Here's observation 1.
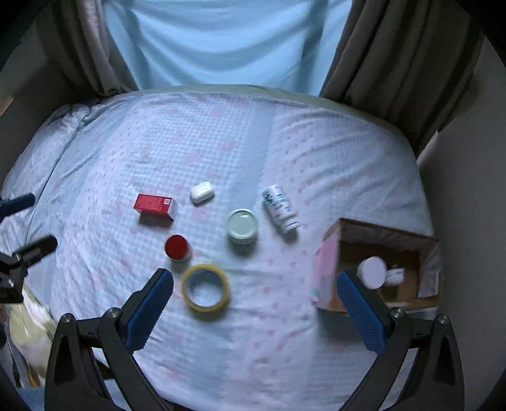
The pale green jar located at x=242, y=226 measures 6 cm across.
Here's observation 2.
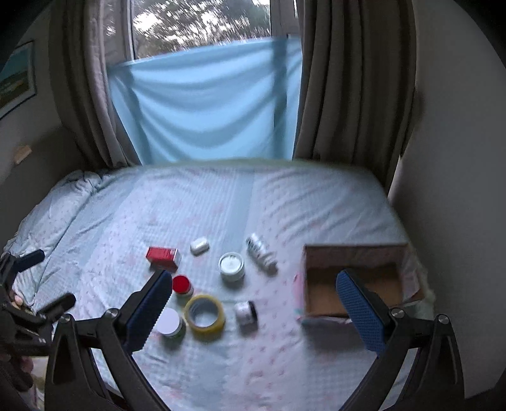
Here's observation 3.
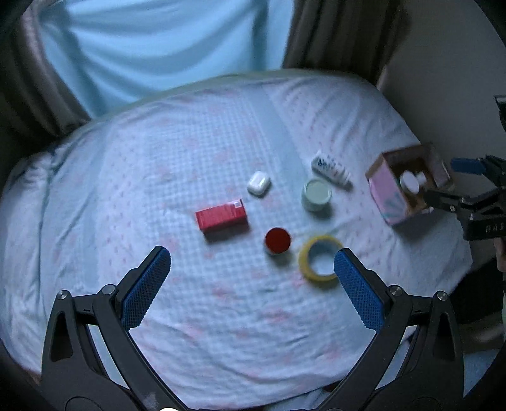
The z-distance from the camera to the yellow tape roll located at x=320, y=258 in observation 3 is 39 cm.
